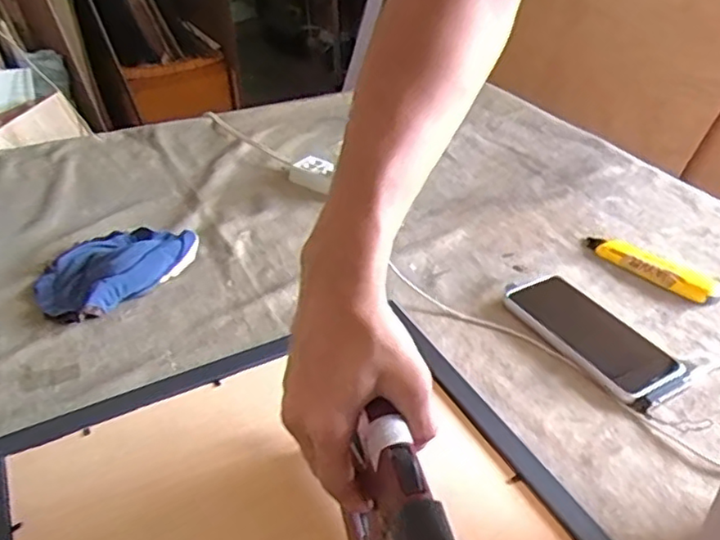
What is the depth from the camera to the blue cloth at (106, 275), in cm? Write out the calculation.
Edge pixels: (39, 308), (192, 231)
True size parallel to the image plane ≈ 17.9 cm
Size in the image = √((192 − 39)² + (308 − 231)²) = 171 px
Focal length ≈ 630 px
Depth = focal length × true size ÷ size in the image = 630 × 17.9 ÷ 171 = 65.9 cm
